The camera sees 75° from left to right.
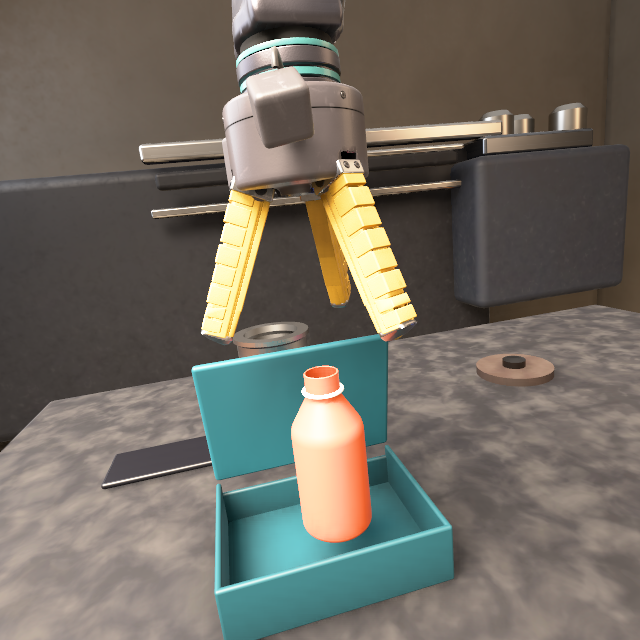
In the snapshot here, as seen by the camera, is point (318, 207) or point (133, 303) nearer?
point (318, 207)

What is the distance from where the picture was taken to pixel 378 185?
211.2 cm

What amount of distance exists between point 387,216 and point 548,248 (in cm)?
83.7

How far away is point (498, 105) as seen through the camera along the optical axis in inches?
112.11

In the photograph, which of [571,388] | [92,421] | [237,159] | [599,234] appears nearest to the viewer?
[237,159]

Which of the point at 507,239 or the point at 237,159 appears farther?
the point at 507,239

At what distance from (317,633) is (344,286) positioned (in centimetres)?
25.8

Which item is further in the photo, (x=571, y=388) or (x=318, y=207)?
(x=571, y=388)

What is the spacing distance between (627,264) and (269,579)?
11.995ft

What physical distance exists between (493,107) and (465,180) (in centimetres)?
118.2

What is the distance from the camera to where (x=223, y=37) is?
2.389 metres

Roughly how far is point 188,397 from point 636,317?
97.5 cm

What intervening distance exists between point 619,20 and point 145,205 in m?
3.367

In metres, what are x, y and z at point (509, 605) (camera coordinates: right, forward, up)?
(0.139, 0.304, -0.209)

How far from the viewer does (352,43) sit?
255.4 centimetres

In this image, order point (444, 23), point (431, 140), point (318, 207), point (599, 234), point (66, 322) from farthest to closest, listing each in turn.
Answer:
1. point (444, 23)
2. point (599, 234)
3. point (431, 140)
4. point (66, 322)
5. point (318, 207)

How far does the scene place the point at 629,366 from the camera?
2.239ft

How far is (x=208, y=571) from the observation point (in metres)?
0.364

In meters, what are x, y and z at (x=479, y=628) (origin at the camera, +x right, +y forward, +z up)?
(0.111, 0.290, -0.215)

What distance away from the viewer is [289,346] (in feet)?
1.838

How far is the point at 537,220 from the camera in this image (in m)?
2.078

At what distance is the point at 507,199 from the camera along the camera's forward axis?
6.616ft

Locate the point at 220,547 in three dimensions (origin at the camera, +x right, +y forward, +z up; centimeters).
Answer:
(-7.7, 32.4, -17.7)
